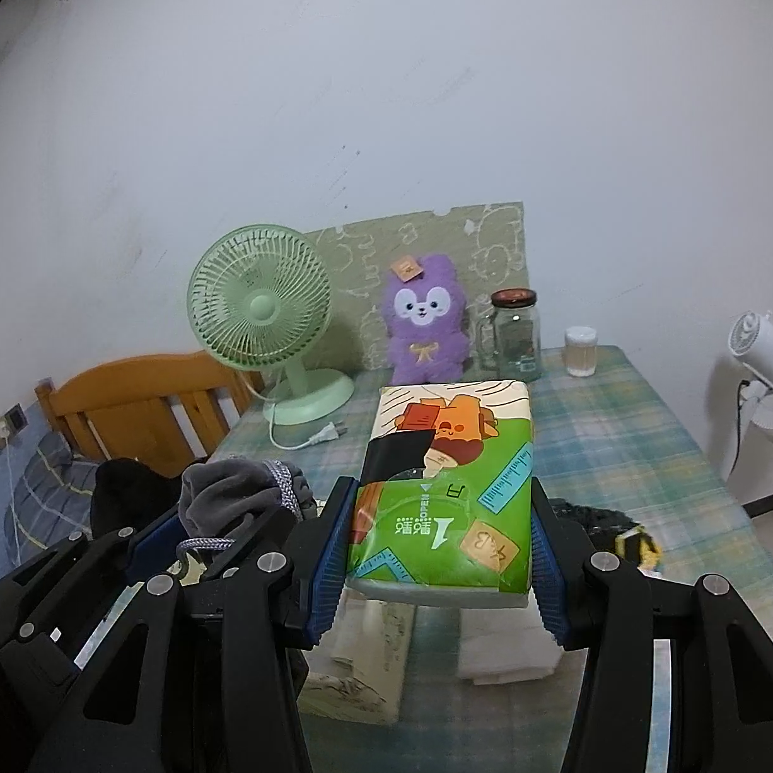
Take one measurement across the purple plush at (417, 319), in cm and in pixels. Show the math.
Actual size ≈ 12.9 cm
Opposite edges: (384, 322), (462, 317)
Size in pixels = √((462 - 384)² + (322 - 317)²) = 78 px
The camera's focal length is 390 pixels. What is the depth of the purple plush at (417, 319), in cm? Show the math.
Distance = focal length × actual size / size in pixels = 390 × 12.9 / 78 = 64.5 cm
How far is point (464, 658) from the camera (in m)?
0.234
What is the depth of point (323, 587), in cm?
7.4
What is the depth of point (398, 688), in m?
0.213
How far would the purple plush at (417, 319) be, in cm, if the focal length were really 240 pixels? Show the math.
Distance = focal length × actual size / size in pixels = 240 × 12.9 / 78 = 39.7 cm
